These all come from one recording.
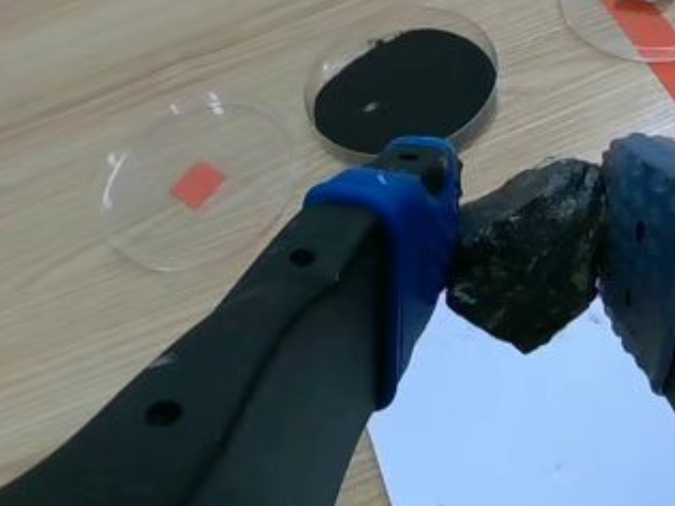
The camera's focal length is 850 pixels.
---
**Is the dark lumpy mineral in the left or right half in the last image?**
Right

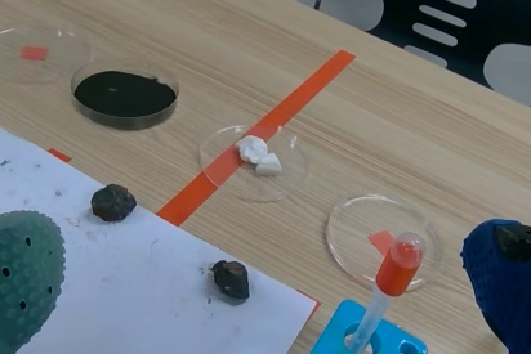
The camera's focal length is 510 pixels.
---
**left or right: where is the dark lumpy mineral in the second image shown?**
Left

